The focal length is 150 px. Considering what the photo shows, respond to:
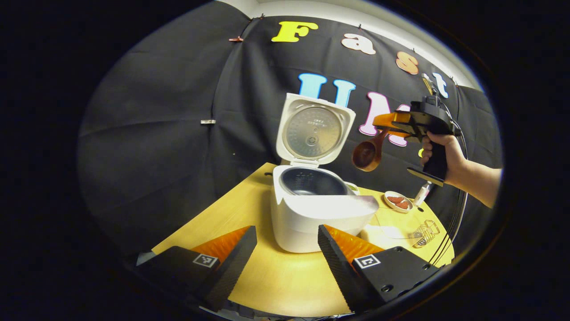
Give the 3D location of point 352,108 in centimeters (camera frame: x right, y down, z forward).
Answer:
(38.8, -36.0, 70.6)

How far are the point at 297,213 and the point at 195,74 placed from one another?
86.2cm

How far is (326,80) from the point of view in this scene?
685mm

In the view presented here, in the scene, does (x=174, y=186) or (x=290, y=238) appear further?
(x=174, y=186)

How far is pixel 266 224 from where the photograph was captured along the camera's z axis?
398 millimetres

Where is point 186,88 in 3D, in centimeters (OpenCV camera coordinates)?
(-51.6, -44.1, 51.1)

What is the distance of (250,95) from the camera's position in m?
0.771

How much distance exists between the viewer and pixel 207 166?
834 mm

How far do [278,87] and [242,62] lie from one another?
333 mm

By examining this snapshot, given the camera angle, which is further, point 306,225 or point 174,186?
point 174,186

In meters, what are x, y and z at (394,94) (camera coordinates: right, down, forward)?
(0.674, -0.480, 0.581)

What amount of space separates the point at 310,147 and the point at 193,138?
647 mm

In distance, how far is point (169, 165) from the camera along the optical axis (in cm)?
56.9

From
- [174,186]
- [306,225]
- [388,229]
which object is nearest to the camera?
[306,225]

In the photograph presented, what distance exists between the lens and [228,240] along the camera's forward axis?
104 mm

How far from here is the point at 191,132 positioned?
0.655 m

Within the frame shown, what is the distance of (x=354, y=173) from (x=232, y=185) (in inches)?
32.99

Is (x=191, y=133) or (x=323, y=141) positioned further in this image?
(x=191, y=133)

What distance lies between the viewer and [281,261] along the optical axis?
0.272 metres

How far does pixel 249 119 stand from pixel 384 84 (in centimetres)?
89.2

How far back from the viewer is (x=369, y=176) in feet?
2.626

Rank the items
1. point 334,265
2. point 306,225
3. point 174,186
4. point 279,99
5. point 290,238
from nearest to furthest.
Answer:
point 334,265 → point 306,225 → point 290,238 → point 174,186 → point 279,99

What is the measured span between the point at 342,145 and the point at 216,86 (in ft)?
2.657
